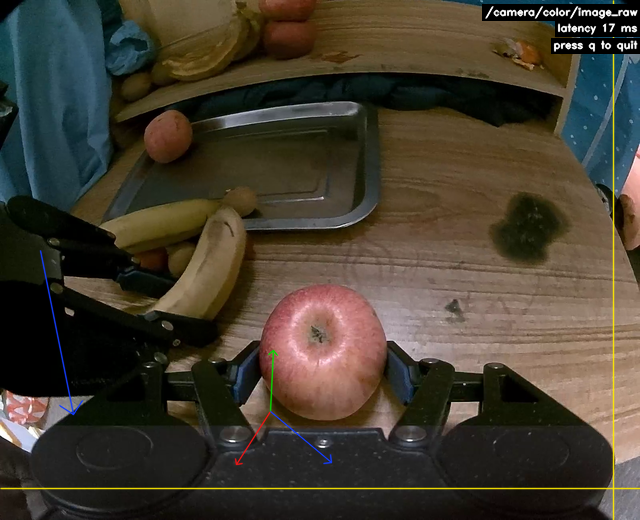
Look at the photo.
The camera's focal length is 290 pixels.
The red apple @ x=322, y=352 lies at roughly 111 mm from the camera.
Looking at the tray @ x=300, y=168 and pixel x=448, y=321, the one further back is the tray @ x=300, y=168.
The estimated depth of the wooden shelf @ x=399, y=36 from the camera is 298 mm.
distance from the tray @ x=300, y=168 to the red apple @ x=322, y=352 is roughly 211 mm
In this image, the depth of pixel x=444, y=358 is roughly 162 mm.
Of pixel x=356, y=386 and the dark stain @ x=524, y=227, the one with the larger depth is the dark stain @ x=524, y=227.
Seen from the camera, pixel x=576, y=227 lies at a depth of 189 mm.
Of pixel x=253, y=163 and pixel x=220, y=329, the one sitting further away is pixel x=253, y=163.
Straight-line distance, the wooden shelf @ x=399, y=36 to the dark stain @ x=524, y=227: 304 mm.
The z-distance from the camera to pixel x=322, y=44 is 317 mm.
